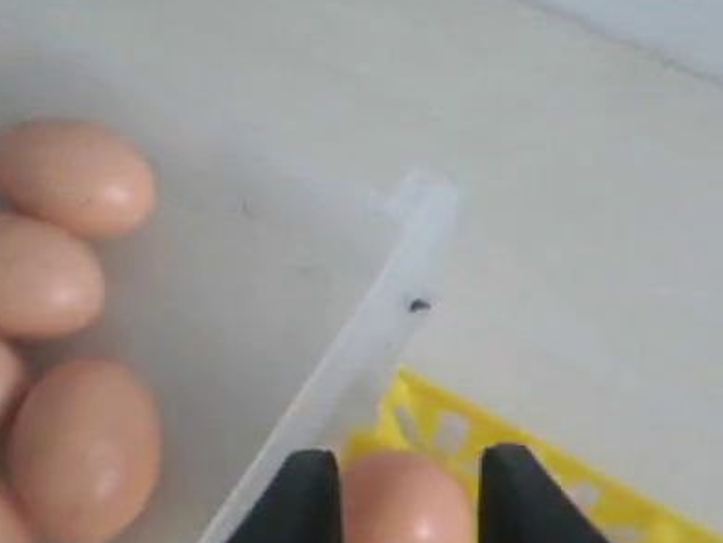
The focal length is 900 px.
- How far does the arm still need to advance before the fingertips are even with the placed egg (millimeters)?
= 97
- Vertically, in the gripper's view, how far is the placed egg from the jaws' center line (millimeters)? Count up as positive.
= -73
